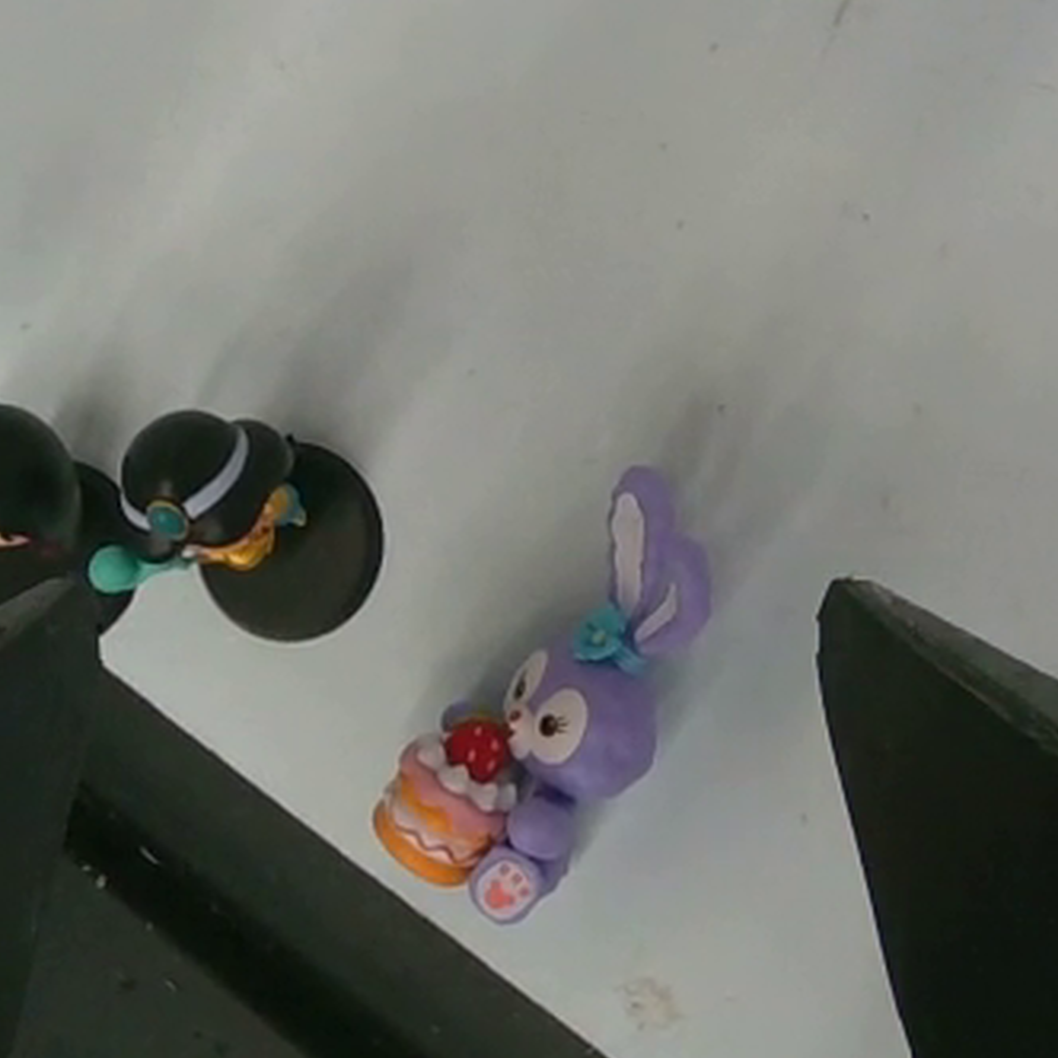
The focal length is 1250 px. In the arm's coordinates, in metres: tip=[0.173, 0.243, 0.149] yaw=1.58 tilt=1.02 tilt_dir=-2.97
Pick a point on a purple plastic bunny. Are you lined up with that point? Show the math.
Purple plastic bunny: at (584, 709)
Spot straight below the gripper: (602, 604)
Error right in the image ~ -0.002 m
Error up in the image ~ -0.020 m
Image right, in the arm's axes = (cos(yaw), sin(yaw)) = (cos(1.58), sin(1.58)) = (-0.009, 1.000)
Image up, in the arm's axes = (-sin(yaw), cos(yaw)) = (-1.000, -0.009)
Move = error right * image right + error up * image up = -0.002 * (-0.009, 1.000) + (-0.020) * (-1.000, -0.009) = (0.020, -0.002) m
Goal = tip + move = (0.173, 0.243) + (0.020, -0.002) = (0.193, 0.241) m
Distance to move = sqrt(0.020**2 + (-0.002)**2) = 0.02010 m
Lined up (within 0.02 m)? 0.02010 >= 0.02, so no
